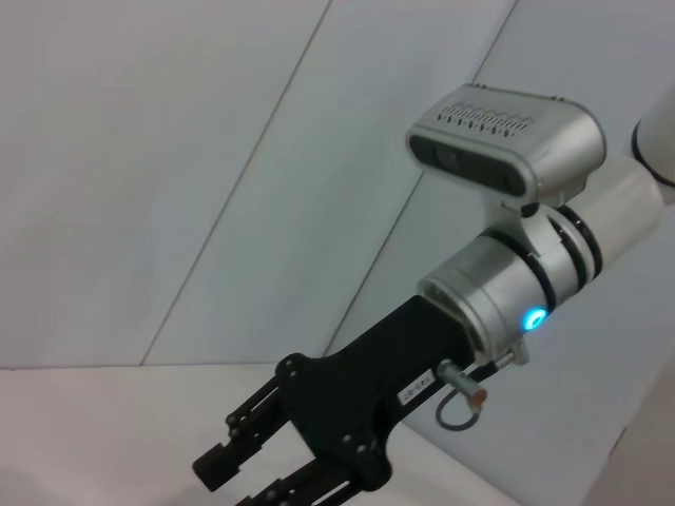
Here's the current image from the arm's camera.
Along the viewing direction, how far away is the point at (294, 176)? 65.2cm
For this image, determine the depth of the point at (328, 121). 65.4cm
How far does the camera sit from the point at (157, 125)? 47.7cm
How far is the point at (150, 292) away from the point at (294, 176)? 18.9cm
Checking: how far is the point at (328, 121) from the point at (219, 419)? 31.0cm
